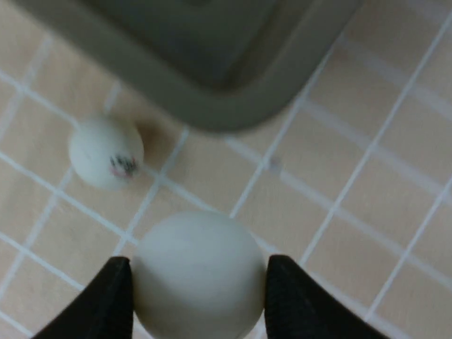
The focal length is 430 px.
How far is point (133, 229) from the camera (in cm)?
25.1
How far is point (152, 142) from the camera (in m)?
0.249
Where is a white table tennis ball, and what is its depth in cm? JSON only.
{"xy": [105, 144], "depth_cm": 21.1}
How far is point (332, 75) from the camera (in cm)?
24.4
